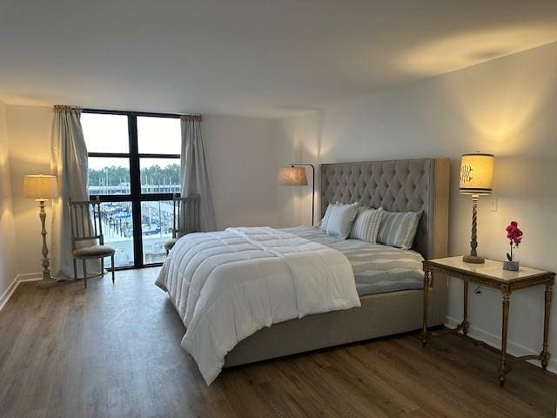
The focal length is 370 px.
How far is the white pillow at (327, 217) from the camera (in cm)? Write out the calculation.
Edge pixels: (331, 203), (322, 231)
True span ≈ 37.2 cm
Span in the image = √((331 - 322)² + (231 - 203)²) = 29 px
Depth = focal length · true span / span in the image = 370 · 37.2 / 29 = 474.6 cm
